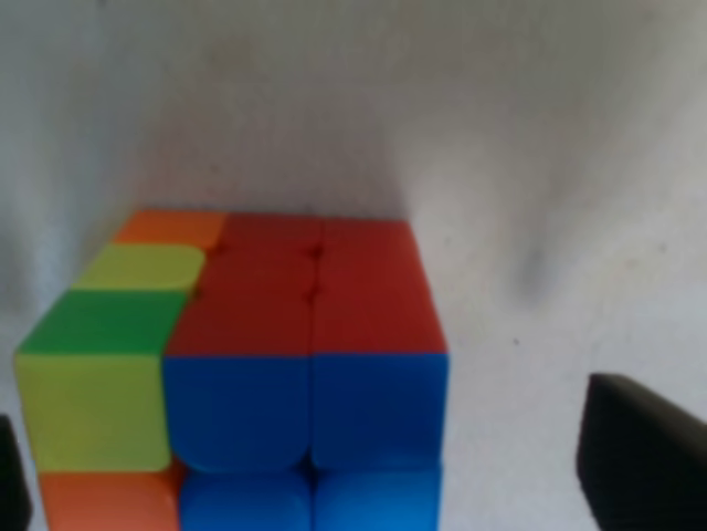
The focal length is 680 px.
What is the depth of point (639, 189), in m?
0.147
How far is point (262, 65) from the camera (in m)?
0.132
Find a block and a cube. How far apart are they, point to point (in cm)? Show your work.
Block: at (90, 362), depth ≈ 9.2 cm
Cube: at (387, 500), depth ≈ 10.3 cm
Gap across the image ≈ 4.6 cm
Depth gap = 10.3 - 9.2 = 1.1 cm
Distance = √(gap across the image² + depth gap²) = √(4.6² + 1.1²) = 4.7 cm
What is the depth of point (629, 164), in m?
0.144
